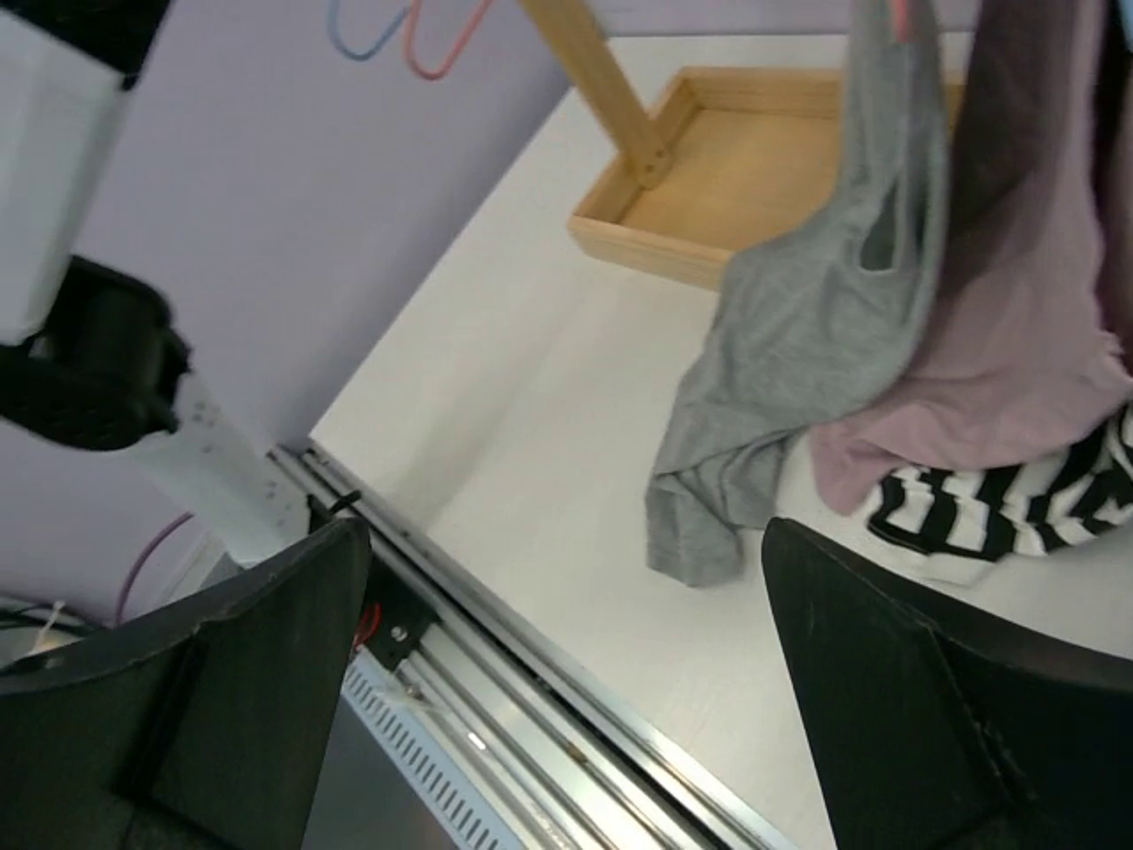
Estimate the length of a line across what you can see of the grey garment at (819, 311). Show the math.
Actual span ~ 36.7 cm
Opposite edges: (689, 583), (939, 63)
Apparent span = sqrt((939 - 689)**2 + (583 - 63)**2) = 577 px
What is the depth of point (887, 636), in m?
0.091
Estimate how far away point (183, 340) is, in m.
0.448
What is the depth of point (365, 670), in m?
0.667
